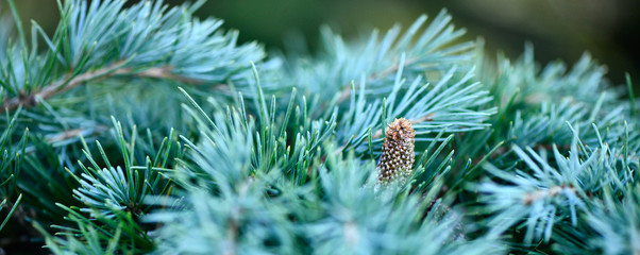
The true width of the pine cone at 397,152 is 15 mm.
